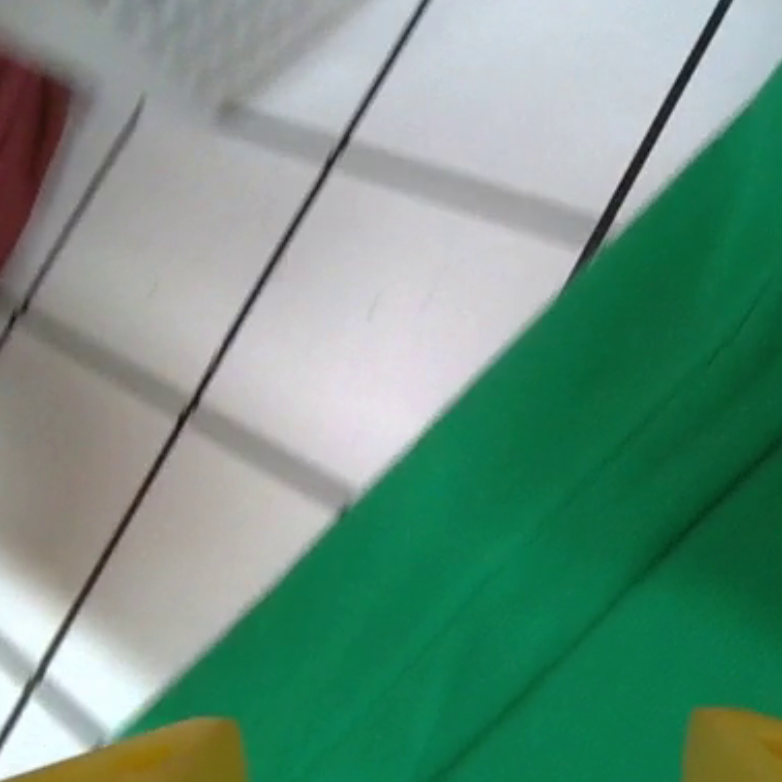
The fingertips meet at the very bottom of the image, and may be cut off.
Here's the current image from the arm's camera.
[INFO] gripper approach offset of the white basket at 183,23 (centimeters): 21.2
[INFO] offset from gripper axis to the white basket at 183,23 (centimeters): left 8.2 / up 8.0
